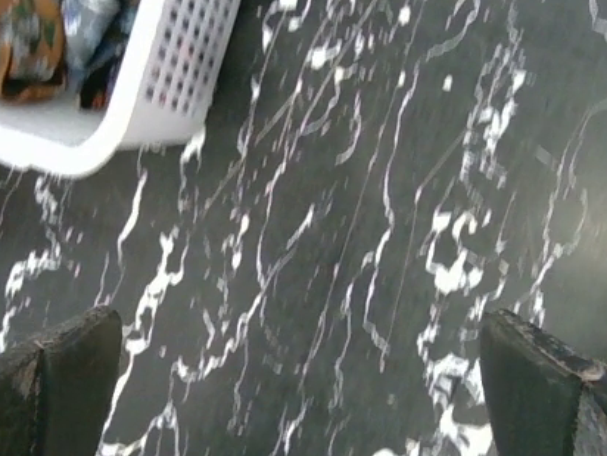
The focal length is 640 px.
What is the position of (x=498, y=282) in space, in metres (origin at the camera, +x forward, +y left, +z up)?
(0.317, -0.099, -0.028)

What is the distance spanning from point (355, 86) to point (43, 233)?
269mm

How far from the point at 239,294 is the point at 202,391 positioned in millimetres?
67

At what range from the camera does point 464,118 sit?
335mm

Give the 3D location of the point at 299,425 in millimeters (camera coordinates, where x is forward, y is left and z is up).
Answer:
(365, 2, -114)

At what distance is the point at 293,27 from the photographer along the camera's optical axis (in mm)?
393

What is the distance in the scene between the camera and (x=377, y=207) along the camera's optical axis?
354 mm

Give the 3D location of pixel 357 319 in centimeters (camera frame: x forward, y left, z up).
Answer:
(35.3, -3.0, -5.1)

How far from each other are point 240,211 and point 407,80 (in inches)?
5.06

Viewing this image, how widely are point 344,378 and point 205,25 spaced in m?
0.22

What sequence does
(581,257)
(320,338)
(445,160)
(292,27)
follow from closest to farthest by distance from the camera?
(581,257) → (445,160) → (320,338) → (292,27)

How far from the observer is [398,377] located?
1.110ft

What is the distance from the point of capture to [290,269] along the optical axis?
37.8 centimetres

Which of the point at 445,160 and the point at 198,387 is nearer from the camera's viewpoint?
the point at 445,160

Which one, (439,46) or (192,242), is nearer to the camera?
(439,46)

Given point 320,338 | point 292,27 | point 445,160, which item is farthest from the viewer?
point 292,27

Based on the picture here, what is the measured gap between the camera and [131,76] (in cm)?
31.2

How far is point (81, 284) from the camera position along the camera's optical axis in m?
0.46

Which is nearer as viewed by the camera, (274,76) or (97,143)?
(97,143)

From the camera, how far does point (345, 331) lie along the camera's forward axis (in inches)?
14.05

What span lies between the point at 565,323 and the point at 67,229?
0.35m

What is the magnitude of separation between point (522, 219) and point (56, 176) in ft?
1.12

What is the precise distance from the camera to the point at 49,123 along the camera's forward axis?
406 mm
